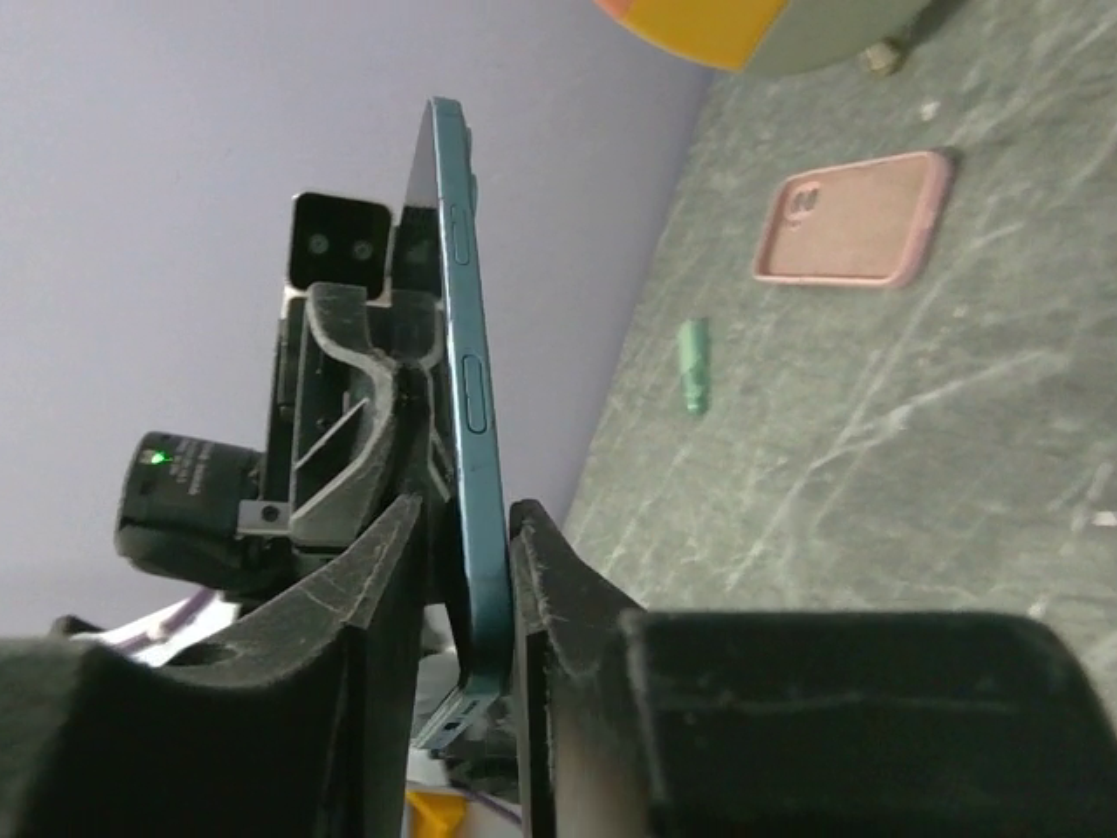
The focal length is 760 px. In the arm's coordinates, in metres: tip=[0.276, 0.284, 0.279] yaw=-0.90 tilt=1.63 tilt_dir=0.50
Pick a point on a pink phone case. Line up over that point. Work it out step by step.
Pink phone case: at (852, 219)
Spot straight below the gripper: right of the image
Offset right in the image ≈ -0.012 m
Offset up in the image ≈ 0.337 m
Image right, in the arm's axes = (cos(yaw), sin(yaw)) = (cos(-0.90), sin(-0.90)) = (0.622, -0.783)
Image up, in the arm's axes = (-sin(yaw), cos(yaw)) = (0.783, 0.622)
Move = offset right · image right + offset up · image up = -0.012 · (0.622, -0.783) + 0.337 · (0.783, 0.622) = (0.256, 0.219) m
Target = tip + move = (0.276, 0.284) + (0.256, 0.219) = (0.532, 0.503) m
Distance to move = √(0.256² + 0.219²) = 0.337 m
Lined up before moving (within 0.02 m)? 0.337 ≥ 0.02, so no
